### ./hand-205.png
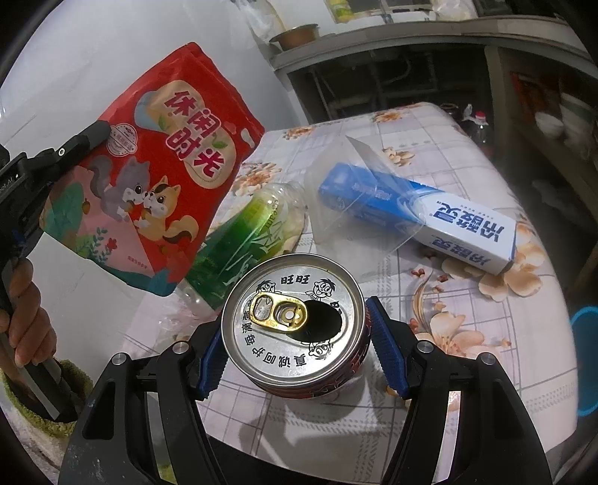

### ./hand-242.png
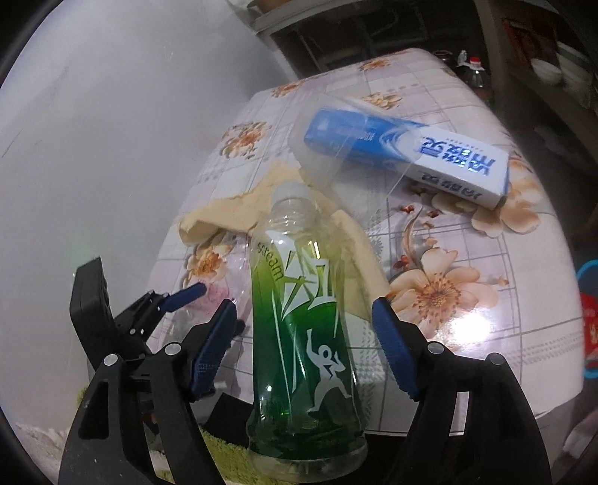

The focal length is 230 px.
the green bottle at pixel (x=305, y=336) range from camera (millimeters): 109
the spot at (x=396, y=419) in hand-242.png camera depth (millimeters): 111
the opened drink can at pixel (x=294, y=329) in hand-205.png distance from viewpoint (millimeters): 79
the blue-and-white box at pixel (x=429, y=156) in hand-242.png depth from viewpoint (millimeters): 156
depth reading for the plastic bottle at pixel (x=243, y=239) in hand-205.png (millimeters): 242
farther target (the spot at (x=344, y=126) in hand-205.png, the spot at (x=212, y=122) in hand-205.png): spot at (x=344, y=126) in hand-205.png
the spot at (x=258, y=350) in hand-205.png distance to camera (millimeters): 77
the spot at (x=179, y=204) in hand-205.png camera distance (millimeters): 143
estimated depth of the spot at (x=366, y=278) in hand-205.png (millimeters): 215
